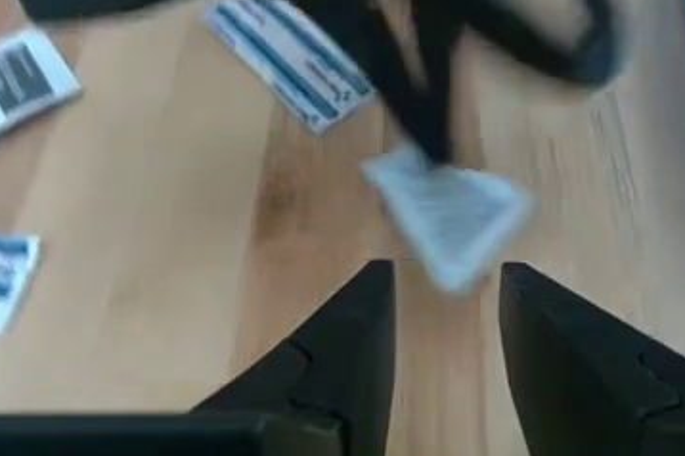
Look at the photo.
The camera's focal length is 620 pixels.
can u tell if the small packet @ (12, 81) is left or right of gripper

That's left.

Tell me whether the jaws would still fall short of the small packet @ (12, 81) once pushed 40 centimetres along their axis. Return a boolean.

false

